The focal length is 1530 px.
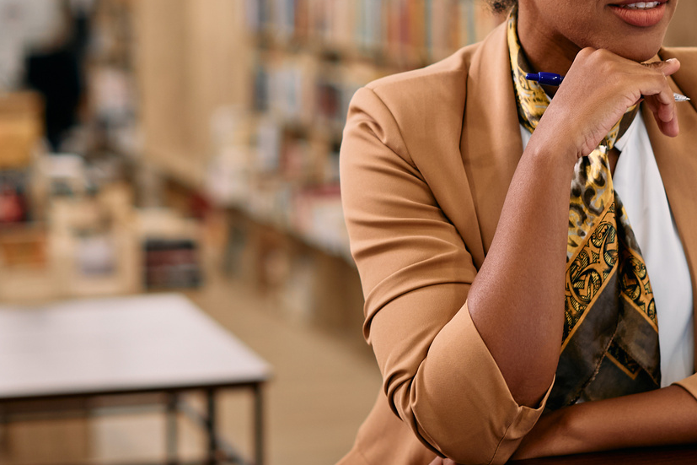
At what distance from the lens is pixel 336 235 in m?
6.78

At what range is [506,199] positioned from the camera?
1.67 meters

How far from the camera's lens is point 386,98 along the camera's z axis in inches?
71.6

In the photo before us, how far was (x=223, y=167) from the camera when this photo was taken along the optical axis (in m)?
8.53

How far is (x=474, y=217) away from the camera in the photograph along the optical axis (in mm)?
1782

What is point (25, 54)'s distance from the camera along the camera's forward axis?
1261cm

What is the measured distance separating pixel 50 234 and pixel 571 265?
4465 millimetres

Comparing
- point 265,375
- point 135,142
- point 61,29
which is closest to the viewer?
point 265,375

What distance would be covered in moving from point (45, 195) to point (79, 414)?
2138mm

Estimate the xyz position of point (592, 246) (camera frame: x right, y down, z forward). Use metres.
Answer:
(0.28, 0.02, 1.74)

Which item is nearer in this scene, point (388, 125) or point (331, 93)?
point (388, 125)

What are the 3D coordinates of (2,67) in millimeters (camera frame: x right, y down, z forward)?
(-2407, -1161, 10940)

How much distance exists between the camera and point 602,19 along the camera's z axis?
5.57 ft

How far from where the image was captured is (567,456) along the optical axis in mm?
1638

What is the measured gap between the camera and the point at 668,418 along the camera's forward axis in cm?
164

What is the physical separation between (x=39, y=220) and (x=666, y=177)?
4.39 meters

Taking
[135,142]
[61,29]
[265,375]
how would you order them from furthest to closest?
1. [61,29]
2. [135,142]
3. [265,375]

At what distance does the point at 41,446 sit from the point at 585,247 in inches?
154

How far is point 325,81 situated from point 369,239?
18.0ft

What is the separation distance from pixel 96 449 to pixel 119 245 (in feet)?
2.41

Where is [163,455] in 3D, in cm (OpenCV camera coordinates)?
(-66, 80, 565)

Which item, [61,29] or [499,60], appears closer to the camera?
[499,60]
